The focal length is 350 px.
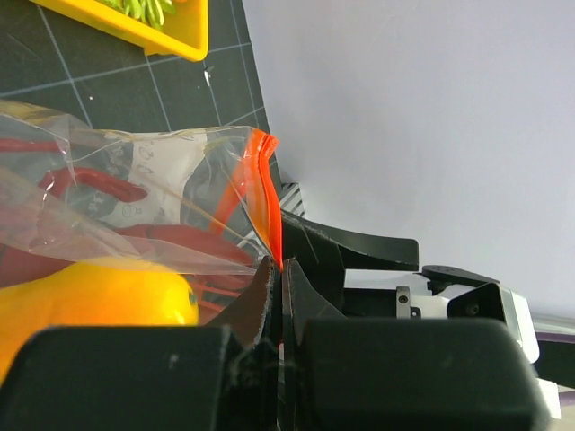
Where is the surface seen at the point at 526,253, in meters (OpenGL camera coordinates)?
(0.449, -0.068, -0.660)

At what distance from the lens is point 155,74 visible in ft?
1.413

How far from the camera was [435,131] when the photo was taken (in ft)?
1.978

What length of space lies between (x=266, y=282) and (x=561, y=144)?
0.619m

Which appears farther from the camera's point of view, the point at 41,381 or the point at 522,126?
the point at 522,126

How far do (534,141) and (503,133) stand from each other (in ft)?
0.149

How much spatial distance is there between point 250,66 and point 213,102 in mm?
129

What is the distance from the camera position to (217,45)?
1.738 ft

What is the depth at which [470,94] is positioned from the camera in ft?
1.804

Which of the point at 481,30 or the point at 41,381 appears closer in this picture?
the point at 41,381

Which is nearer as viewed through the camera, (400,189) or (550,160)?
(550,160)

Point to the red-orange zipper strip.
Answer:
[262,192]

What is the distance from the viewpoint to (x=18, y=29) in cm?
30.0

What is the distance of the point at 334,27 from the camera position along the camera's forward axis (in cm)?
58.0

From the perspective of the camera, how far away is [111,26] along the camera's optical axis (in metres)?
0.347

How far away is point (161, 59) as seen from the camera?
0.437 meters

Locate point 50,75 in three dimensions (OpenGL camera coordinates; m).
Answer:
(-0.221, 0.132, -0.324)

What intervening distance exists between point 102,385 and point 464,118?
0.645 meters

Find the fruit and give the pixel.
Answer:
[100,297]
